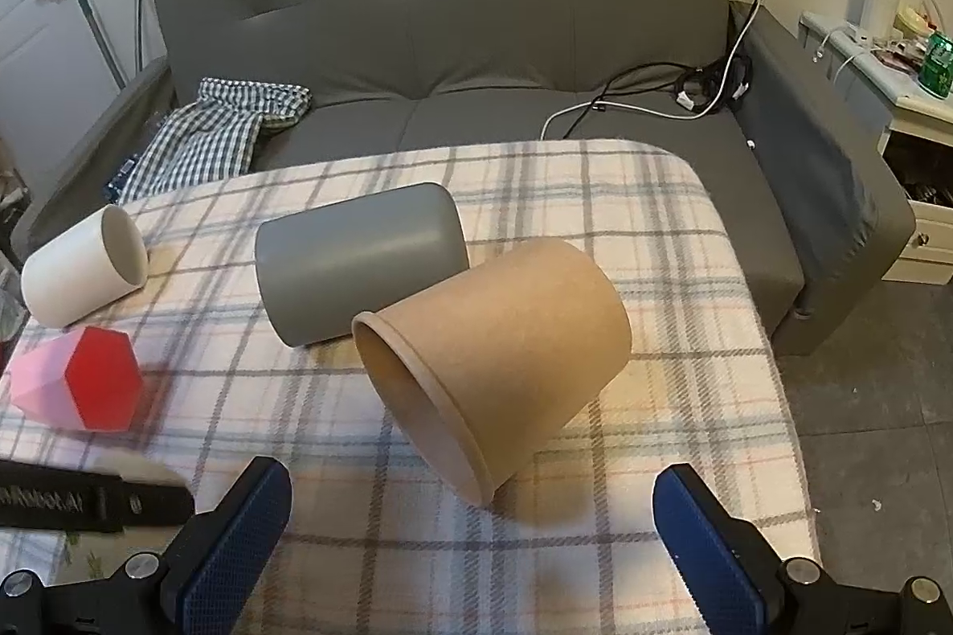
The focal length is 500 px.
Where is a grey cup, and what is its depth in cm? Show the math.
Pixel: (357, 262)
Endpoints: (260, 290), (463, 237)
Apparent size = √((463 - 260)² + (290 - 237)²) = 210 px
Real size ≈ 10.1 cm
Depth = focal length · real size / apparent size = 500 · 10.1 / 210 = 24.0 cm
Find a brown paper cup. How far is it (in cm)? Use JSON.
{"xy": [498, 350], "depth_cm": 16.3}
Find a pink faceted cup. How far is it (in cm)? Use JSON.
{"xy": [76, 378], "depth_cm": 20.7}
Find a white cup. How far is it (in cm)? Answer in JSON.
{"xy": [80, 266], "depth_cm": 27.1}
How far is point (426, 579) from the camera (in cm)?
18.7
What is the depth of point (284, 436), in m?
0.235
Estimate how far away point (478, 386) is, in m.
0.156
